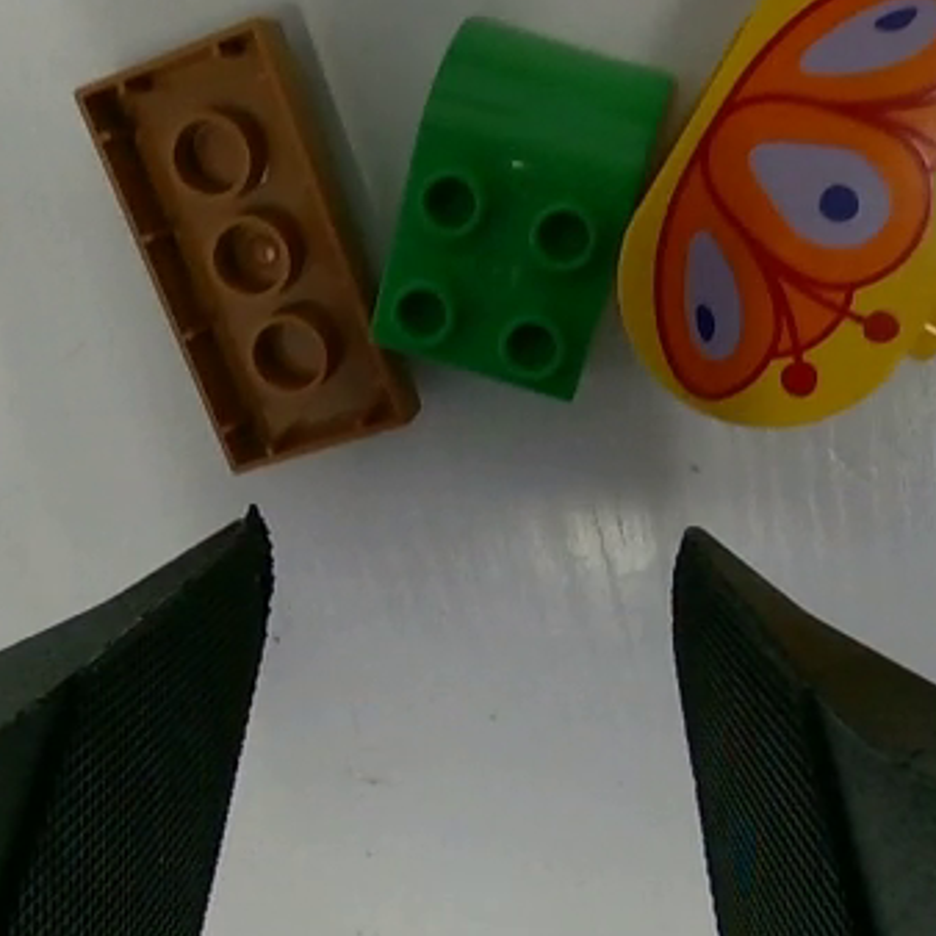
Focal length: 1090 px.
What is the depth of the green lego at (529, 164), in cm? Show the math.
Actual size ≈ 4.9 cm
Endpoints: (470, 368), (565, 44)
Size in the image = √((565 − 470)² + (368 − 44)²) = 338 px
Distance = focal length × actual size / size in the image = 1090 × 4.9 / 338 = 15.8 cm
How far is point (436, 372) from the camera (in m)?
0.18
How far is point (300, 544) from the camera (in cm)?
19.0
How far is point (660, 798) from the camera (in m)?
0.20
